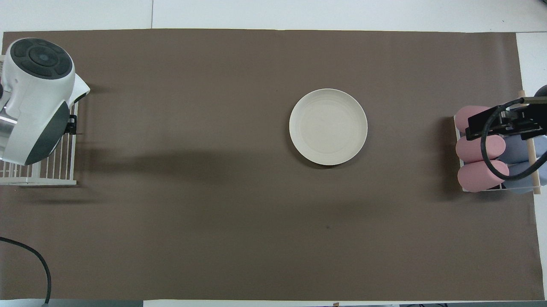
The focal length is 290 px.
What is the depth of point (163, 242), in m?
0.829
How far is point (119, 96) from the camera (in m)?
0.878
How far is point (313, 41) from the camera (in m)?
0.891
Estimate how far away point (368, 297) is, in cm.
81.2
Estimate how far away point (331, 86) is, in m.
0.880
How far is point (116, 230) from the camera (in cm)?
82.6
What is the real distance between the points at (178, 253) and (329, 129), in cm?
56.0
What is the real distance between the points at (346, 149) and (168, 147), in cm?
52.3
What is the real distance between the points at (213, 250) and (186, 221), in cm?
11.3
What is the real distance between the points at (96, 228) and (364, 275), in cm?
76.9
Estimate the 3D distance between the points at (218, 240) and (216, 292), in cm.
14.0
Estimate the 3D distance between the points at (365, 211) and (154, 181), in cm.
61.2
